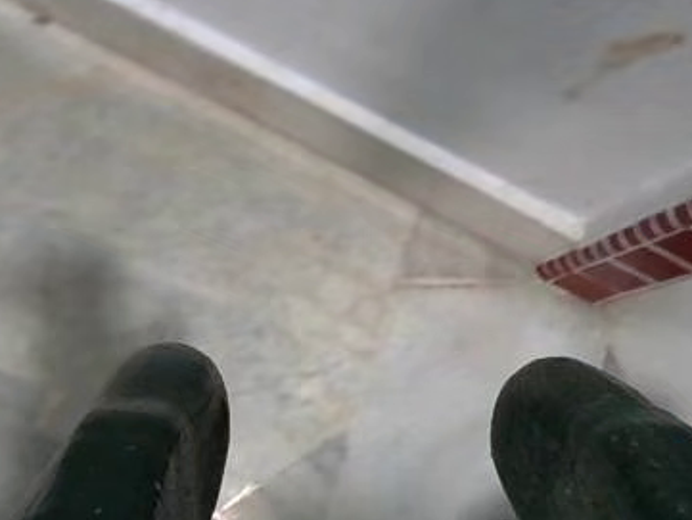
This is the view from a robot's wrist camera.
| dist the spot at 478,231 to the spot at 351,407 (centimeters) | 19.6 |
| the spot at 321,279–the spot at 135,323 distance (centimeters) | 16.4 |
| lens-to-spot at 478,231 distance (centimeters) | 71.0 |
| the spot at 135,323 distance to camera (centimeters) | 64.3 |
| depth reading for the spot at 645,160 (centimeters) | 52.2 |
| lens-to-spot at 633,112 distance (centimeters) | 48.3 |
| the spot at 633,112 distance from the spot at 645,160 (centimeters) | 5.1 |
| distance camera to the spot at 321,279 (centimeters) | 68.3 |
